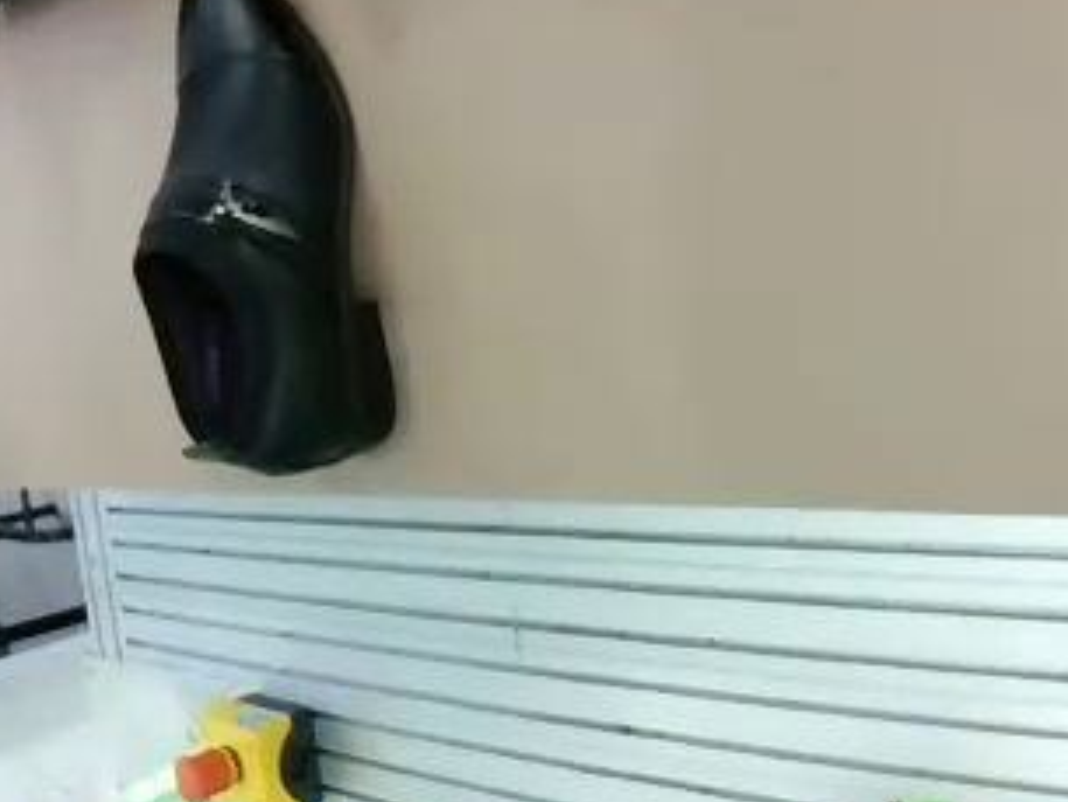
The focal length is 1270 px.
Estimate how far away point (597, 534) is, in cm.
73.9
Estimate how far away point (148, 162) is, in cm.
72.1
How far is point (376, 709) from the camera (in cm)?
89.8
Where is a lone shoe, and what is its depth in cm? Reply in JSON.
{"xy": [257, 215], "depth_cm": 57.6}
